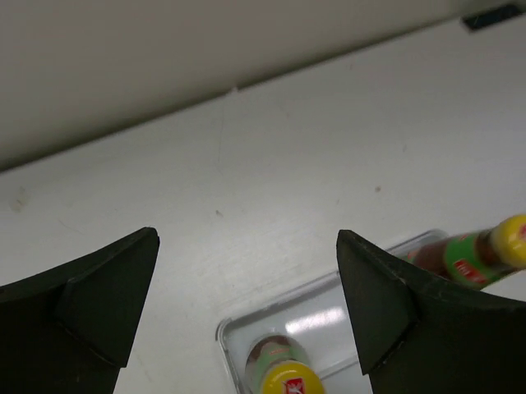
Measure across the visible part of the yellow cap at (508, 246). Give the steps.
Physical size ≈ 2.8 cm
Endpoints: (508, 218), (508, 264)
Size in pixels = 264 − 218 = 46 px
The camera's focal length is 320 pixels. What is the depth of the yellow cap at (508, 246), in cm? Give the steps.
Depth = focal length × physical size ÷ size in pixels = 320 × 2.8 ÷ 46 = 19.5 cm
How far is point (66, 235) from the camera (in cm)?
40.4
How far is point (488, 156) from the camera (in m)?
0.426
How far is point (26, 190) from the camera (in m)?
0.430
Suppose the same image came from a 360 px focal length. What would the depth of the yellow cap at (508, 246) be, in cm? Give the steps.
Depth = focal length × physical size ÷ size in pixels = 360 × 2.8 ÷ 46 = 21.9 cm
